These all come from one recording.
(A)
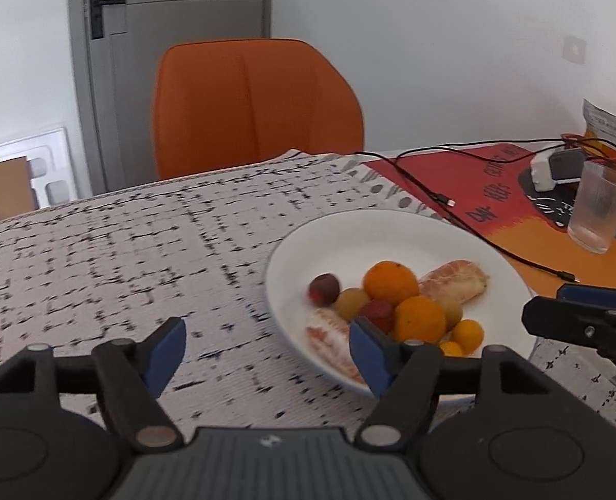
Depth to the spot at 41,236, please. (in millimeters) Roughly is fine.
338

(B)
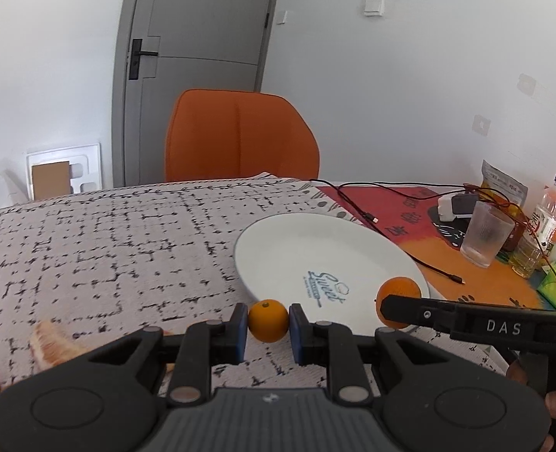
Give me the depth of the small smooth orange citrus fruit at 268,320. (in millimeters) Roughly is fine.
135

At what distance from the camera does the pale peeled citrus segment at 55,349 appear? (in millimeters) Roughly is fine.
152

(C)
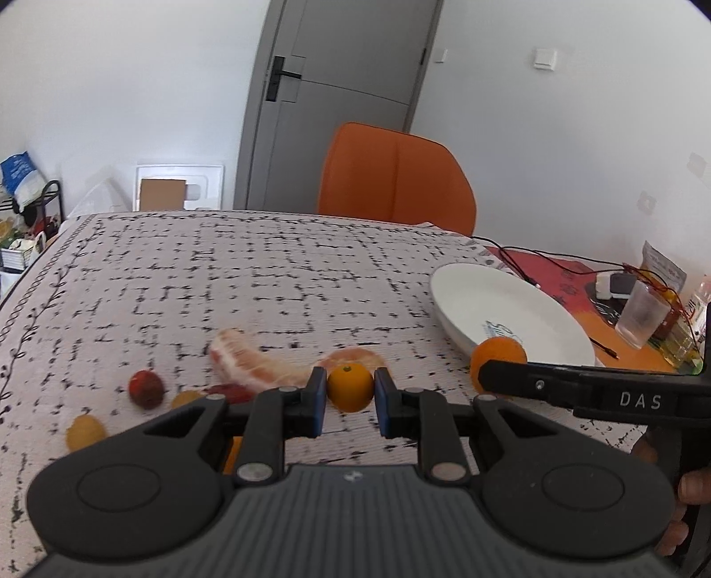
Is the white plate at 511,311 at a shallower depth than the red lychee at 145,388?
nope

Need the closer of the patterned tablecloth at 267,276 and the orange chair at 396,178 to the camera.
patterned tablecloth

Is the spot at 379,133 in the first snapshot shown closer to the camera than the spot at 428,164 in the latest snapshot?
nope

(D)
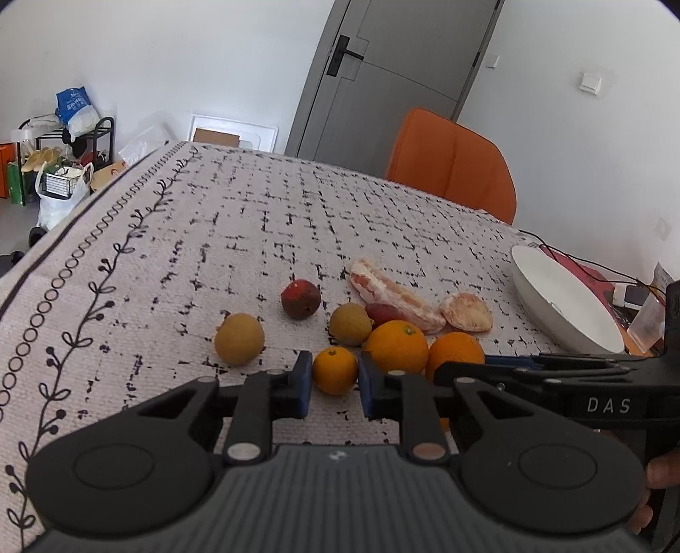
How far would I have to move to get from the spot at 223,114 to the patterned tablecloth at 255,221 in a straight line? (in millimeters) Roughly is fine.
1495

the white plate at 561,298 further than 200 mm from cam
yep

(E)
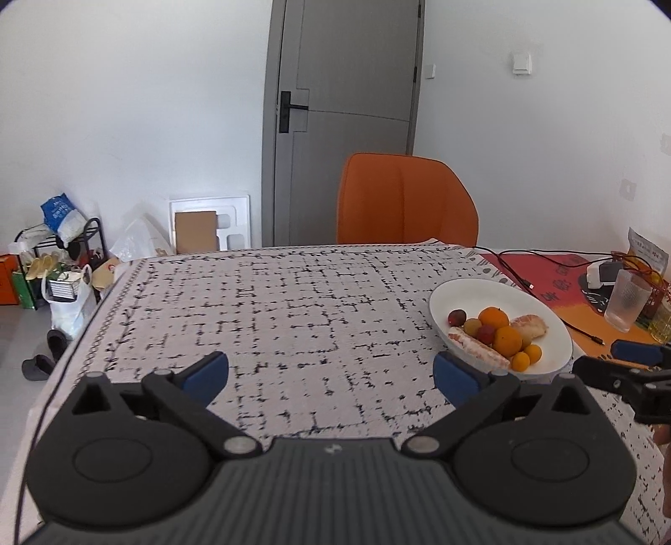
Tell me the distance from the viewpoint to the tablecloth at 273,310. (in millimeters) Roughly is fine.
397

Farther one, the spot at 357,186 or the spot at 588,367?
spot at 357,186

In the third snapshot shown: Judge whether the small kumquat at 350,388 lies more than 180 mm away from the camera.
nope

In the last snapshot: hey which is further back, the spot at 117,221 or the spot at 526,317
spot at 117,221

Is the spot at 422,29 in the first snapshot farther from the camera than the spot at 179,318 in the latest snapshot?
yep

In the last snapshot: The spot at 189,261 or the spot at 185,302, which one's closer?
spot at 185,302

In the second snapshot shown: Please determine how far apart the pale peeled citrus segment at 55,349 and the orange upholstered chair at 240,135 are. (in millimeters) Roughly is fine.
751

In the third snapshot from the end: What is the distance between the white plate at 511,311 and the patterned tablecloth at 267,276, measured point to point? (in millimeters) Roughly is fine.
294

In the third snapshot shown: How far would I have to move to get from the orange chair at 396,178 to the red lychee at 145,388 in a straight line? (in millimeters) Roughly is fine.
813

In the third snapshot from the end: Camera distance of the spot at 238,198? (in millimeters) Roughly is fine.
1602

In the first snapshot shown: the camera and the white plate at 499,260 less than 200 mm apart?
nope

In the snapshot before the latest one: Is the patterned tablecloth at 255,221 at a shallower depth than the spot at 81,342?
nope

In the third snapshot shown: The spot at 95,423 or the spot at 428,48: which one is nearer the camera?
spot at 95,423

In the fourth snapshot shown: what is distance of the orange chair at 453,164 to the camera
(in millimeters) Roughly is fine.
838

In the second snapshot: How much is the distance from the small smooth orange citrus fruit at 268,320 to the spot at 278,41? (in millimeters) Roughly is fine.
1741

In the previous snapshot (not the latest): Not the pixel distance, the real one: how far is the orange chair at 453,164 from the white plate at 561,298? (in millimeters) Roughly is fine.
592

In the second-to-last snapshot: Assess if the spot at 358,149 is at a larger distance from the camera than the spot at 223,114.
yep

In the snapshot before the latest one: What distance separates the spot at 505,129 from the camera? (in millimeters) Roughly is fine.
1235

